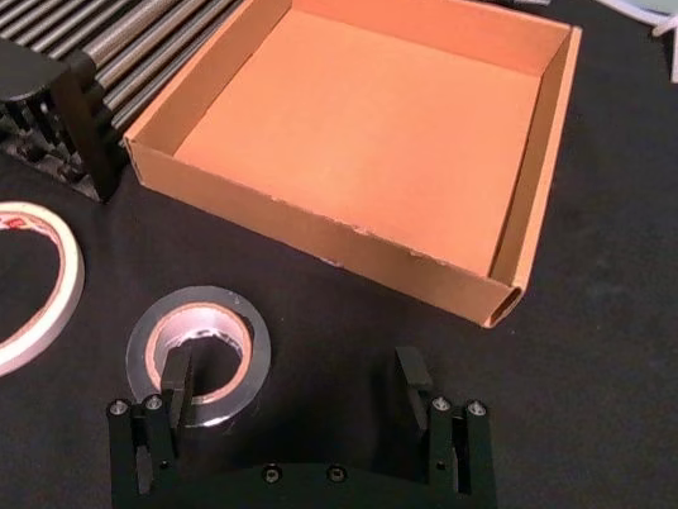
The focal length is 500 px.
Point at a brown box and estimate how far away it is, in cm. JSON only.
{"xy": [364, 119], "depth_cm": 31.4}
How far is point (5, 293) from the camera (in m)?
0.247
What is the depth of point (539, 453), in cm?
20.0
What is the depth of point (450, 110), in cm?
31.8
